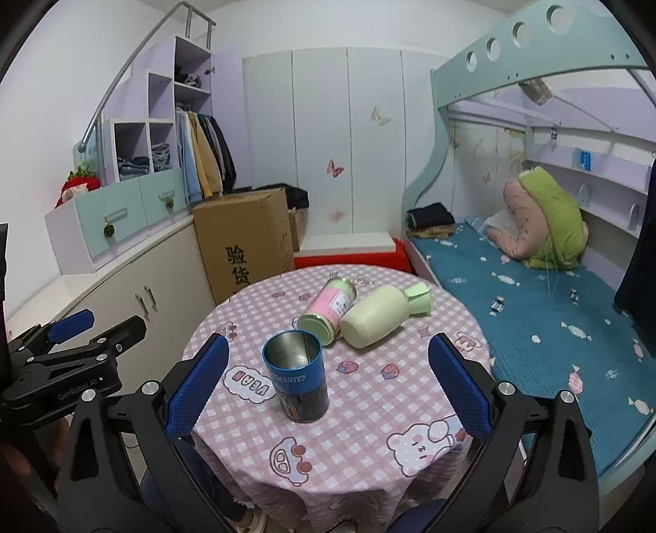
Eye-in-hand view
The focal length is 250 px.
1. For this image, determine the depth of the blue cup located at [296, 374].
~238mm.
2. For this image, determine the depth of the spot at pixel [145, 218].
~925mm.
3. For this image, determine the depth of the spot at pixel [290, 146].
~1654mm.
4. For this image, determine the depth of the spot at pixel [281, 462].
~224mm.
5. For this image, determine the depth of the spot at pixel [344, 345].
~414mm.
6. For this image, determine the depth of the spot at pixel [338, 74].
~1404mm.
